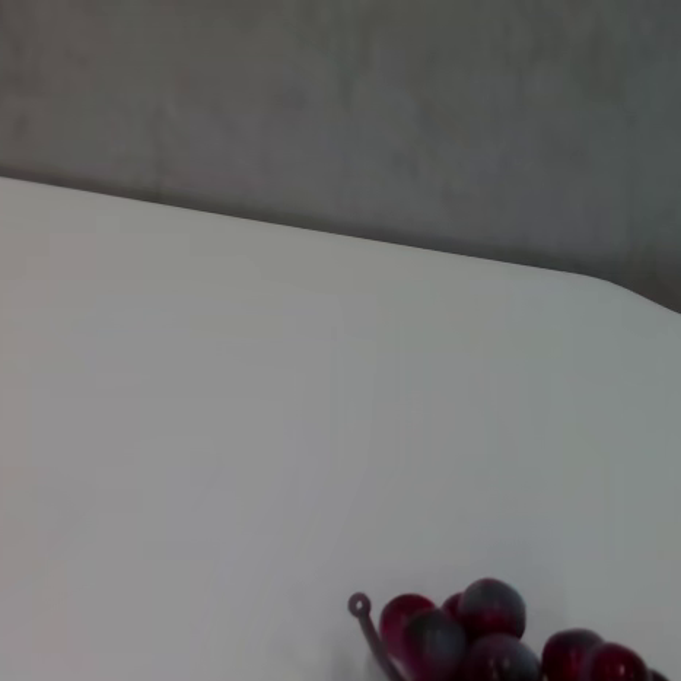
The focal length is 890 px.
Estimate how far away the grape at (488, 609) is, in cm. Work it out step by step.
Physical size ~ 1.6 cm
Endpoints: (458, 609), (524, 609)
Size in the image = 524 - 458 = 66 px
Distance = focal length * physical size / size in the image = 890 * 1.6 / 66 = 21.6 cm
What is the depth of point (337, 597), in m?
0.278
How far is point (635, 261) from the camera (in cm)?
43.9
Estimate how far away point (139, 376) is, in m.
0.348
